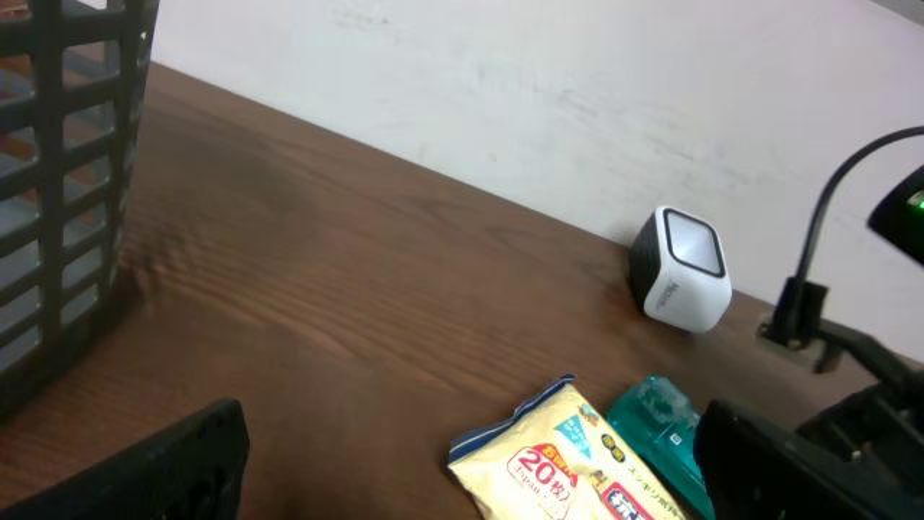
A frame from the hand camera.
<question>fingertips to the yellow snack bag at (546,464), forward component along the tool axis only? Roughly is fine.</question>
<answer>The axial distance from the jaws to the yellow snack bag is 11 centimetres.</answer>
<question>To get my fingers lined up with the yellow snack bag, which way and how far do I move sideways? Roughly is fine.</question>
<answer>Measured sideways from the fingers, the position of the yellow snack bag is 5 centimetres to the right.</answer>
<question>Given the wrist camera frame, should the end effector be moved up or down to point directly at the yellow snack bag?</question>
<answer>Pointing the TCP at the yellow snack bag means moving it in the image down.</answer>
